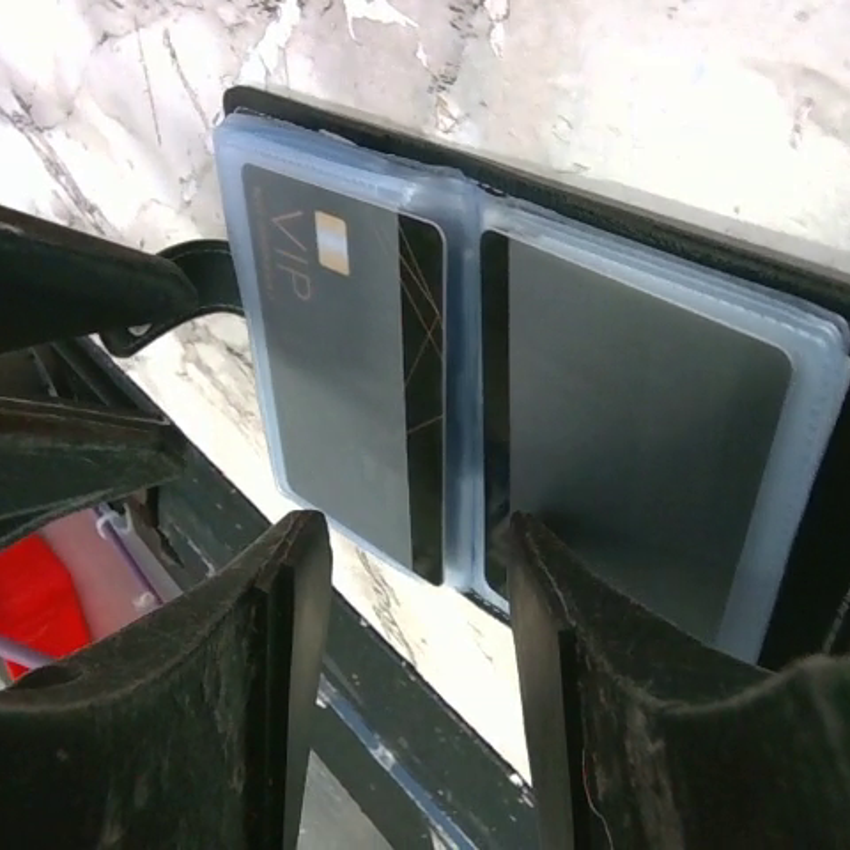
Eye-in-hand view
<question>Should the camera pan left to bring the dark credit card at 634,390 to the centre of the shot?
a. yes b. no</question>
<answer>b. no</answer>
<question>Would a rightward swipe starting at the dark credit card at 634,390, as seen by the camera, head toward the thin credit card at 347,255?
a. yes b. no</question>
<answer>b. no</answer>
